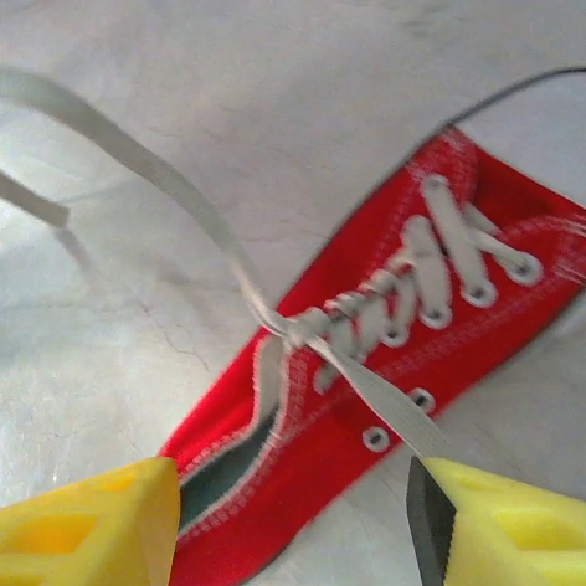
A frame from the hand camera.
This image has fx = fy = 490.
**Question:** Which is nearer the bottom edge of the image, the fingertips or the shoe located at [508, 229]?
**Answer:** the fingertips

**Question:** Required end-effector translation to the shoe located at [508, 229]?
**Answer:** 7.1 centimeters to the right / 2.3 centimeters up / 8.7 centimeters forward

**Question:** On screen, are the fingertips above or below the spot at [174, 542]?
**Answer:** above

